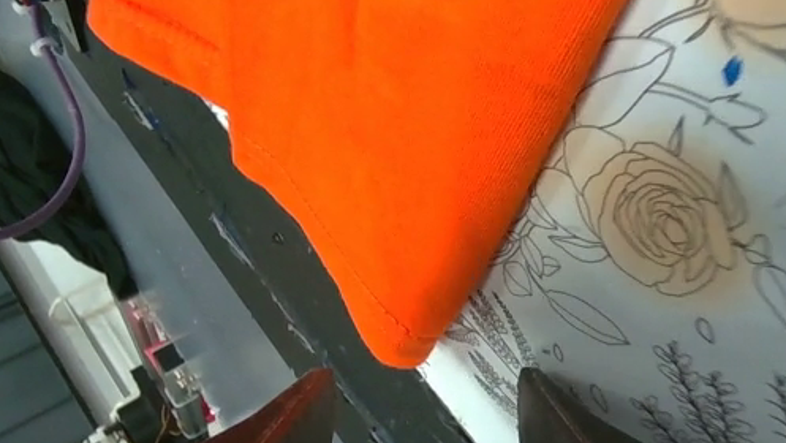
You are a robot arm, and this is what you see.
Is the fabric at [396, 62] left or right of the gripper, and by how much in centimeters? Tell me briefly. Something like 0.5 cm left.
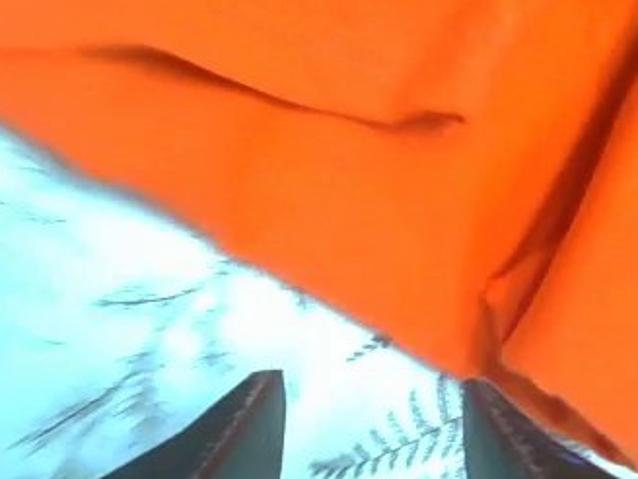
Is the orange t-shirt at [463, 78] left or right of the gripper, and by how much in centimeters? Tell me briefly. Something like 2.2 cm right.
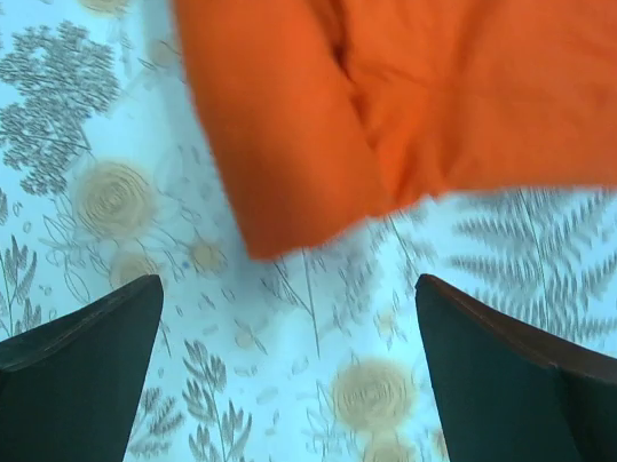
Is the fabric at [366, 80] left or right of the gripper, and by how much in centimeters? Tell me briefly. Something like 3.5 cm right.
